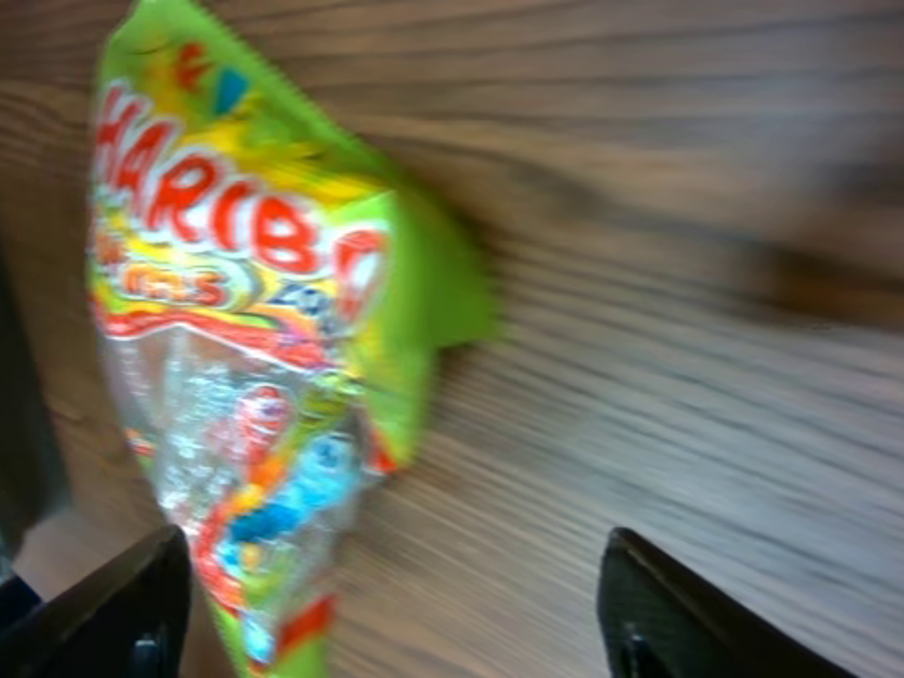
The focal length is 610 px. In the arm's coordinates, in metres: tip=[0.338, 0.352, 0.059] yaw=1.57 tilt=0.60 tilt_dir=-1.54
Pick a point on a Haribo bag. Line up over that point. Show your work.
Haribo bag: pixel (287, 285)
Spot straight below the gripper: (552, 384)
Gap right in the image ≈ -0.052 m
Gap up in the image ≈ 0.024 m
Image right, in the arm's axes = (cos(yaw), sin(yaw)) = (cos(1.57), sin(1.57)) = (0.001, 1.000)
Image up, in the arm's axes = (-sin(yaw), cos(yaw)) = (-1.000, 0.001)
Move = gap right * image right + gap up * image up = -0.052 * (0.001, 1.000) + 0.024 * (-1.000, 0.001) = (-0.024, -0.052) m
Target = tip + move = (0.338, 0.352) + (-0.024, -0.052) = (0.314, 0.300) m
Length of the move = sqrt((-0.024)^2 + (-0.052)^2) = 0.057 m
Lined up to begin with (within 0.02 m)? 0.057 >= 0.02, so no
